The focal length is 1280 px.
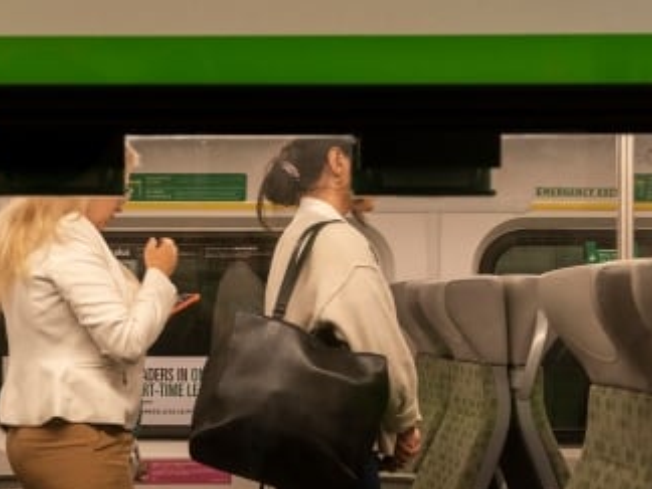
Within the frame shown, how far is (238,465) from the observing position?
1.99 metres

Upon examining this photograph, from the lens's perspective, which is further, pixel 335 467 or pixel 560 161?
pixel 560 161

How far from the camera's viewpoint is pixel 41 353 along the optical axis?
2.78 metres

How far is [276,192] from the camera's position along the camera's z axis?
105 inches

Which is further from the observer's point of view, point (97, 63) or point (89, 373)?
point (89, 373)

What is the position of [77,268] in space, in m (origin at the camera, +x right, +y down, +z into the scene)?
(-0.54, 0.05, 2.75)

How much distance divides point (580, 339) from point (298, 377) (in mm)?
1055

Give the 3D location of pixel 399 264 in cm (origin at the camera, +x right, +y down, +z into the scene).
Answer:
(31, 9, 551)

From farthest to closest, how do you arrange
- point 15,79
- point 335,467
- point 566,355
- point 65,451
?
point 566,355, point 65,451, point 335,467, point 15,79

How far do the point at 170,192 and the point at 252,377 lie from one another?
3197mm

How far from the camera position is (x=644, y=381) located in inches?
107

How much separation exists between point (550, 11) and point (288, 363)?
2.68ft

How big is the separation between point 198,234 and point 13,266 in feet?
7.56

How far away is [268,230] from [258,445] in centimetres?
317

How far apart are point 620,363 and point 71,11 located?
5.64ft

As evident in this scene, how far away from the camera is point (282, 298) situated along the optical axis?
8.00 ft

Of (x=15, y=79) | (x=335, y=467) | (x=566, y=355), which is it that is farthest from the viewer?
(x=566, y=355)

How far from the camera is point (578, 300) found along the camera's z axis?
2.86m

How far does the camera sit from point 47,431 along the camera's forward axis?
9.12 feet

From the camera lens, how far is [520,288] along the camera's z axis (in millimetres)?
4732

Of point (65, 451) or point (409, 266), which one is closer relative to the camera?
point (65, 451)

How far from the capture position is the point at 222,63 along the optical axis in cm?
144

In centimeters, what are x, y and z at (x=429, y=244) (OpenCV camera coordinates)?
(43, 0, 549)
